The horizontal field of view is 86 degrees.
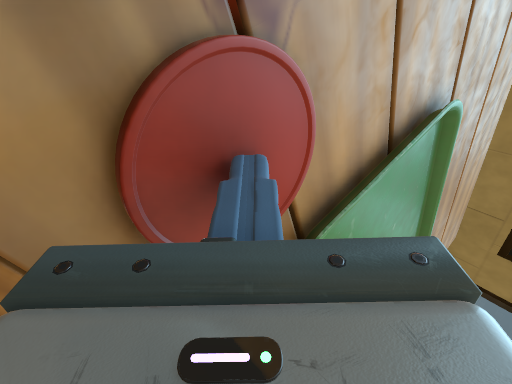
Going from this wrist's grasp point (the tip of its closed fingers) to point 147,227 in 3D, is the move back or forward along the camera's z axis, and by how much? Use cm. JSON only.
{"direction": "back", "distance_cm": 2.0}

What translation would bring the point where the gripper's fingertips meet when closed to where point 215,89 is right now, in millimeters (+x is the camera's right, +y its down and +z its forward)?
(-17, -38, -26)

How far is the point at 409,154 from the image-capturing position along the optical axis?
346 mm

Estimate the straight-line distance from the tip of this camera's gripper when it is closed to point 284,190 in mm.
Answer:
50

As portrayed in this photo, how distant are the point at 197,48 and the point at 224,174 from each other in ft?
0.22

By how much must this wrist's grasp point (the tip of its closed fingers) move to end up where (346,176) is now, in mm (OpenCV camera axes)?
(93, -2, 109)

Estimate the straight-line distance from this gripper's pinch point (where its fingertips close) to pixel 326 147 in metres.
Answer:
0.10

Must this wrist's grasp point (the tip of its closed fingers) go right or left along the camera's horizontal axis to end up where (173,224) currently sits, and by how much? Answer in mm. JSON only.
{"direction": "left", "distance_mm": 43}

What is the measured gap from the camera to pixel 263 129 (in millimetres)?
168

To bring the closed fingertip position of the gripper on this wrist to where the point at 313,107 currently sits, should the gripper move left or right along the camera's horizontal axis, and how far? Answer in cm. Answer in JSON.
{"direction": "right", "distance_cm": 4.2}

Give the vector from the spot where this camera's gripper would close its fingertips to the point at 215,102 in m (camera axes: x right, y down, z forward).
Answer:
(-0.017, -0.032, -0.023)

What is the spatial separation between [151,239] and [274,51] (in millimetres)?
120

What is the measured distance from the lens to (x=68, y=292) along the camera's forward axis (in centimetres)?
6.6

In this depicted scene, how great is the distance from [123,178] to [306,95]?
0.391 feet

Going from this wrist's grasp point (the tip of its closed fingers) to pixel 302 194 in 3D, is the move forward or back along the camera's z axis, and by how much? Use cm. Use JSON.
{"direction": "forward", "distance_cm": 7.3}

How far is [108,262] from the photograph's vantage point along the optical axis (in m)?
0.07

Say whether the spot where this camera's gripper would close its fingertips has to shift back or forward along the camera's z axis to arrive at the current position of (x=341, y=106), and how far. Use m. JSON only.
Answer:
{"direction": "forward", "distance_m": 0.058}

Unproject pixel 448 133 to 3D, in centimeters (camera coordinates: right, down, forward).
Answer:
(26.2, -8.0, 37.6)

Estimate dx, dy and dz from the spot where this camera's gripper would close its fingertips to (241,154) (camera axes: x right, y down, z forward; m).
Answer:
(-0.005, -0.009, 0.001)

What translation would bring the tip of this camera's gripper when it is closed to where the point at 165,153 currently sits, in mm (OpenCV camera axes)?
(-41, -6, -29)
